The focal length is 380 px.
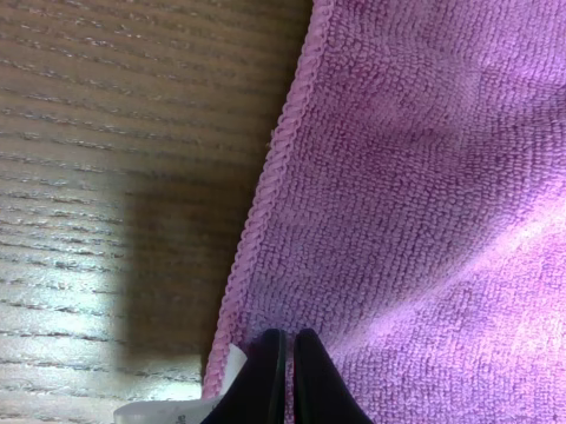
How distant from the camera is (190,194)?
0.301 ft

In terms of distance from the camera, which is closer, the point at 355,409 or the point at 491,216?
the point at 355,409

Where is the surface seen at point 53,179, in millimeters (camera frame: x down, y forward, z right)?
(-7, 85, -51)

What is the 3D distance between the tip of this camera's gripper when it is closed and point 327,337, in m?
0.012

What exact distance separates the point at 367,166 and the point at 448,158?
0.069 ft

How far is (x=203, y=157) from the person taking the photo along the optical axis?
9.1 centimetres

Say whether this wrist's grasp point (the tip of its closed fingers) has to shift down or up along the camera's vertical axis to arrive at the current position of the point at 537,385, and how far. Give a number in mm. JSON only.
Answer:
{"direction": "down", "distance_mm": 20}

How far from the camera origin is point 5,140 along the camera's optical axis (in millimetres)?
82

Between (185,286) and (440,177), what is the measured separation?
69 mm

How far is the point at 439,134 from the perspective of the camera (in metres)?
0.097

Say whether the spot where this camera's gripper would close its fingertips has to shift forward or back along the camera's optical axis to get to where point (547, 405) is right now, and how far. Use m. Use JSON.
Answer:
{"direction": "forward", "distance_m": 0.021}

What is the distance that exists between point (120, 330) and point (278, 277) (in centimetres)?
4.1

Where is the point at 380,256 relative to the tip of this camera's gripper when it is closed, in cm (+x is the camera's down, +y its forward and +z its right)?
(-2.3, 0.2, 2.4)

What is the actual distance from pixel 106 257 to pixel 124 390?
0.115 feet

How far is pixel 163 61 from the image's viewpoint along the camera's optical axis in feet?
0.281

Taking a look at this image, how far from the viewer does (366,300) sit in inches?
3.87

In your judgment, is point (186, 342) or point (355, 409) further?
point (186, 342)

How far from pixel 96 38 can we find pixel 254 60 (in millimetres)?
34

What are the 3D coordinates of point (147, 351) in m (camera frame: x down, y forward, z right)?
(0.035, 0.096, -0.034)

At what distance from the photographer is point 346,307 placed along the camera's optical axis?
0.098 meters

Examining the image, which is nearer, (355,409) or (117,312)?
(355,409)

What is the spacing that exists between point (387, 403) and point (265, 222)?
0.206 feet

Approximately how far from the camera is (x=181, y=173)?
0.090 metres

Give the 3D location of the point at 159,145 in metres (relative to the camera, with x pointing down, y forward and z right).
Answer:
(-0.015, 0.088, -0.028)

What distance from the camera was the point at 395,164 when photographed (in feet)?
0.312
